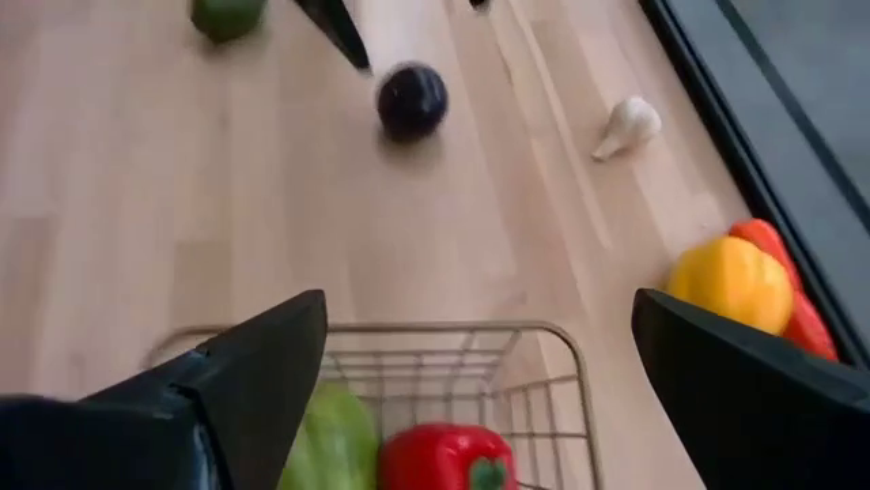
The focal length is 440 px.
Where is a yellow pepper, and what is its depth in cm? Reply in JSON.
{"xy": [729, 278], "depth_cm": 31.6}
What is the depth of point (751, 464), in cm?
7.2
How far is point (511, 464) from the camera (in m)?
0.26
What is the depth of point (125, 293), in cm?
34.9
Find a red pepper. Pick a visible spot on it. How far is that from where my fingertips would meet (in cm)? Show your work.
Where the fingertips would meet: at (476, 323), depth: about 10.9 cm
Red pepper: at (439, 456), depth: about 24.1 cm
Forward = object depth - fingertip depth = 24.1 - 10.9 = 13.2 cm
Right of the fingertips: about -0.7 cm
Down from the fingertips: about 9.6 cm
Straight-line distance = sqrt(forward^2 + right^2 + down^2) = sqrt(13.2^2 + (-0.7)^2 + 9.6^2) = 16.3 cm
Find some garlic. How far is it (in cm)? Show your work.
Location: (635, 121)
Opposite edges: (612, 110), (630, 145)
Span in the image = sqrt((630 - 612)^2 + (145 - 110)^2) = 39 px
True span: about 3.8 cm
Distance from the camera = focal length * true span / span in the image = 440 * 3.8 / 39 = 42.9 cm
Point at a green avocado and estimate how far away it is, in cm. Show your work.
Location: (224, 19)
Opposite edges: (192, 21), (258, 21)
Span in the image = 258 - 192 = 66 px
True span: about 6.4 cm
Distance from the camera = focal length * true span / span in the image = 440 * 6.4 / 66 = 42.7 cm
